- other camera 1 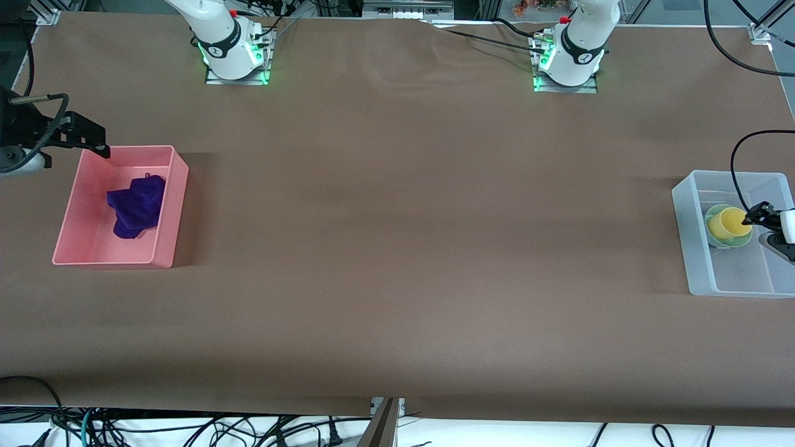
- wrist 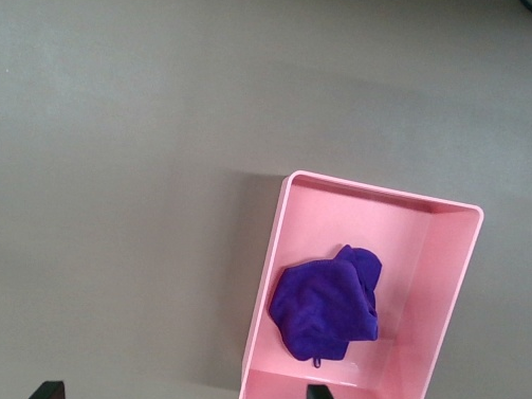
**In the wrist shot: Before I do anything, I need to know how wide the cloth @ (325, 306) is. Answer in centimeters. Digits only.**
14.8

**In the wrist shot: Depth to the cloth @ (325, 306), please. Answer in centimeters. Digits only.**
57.6

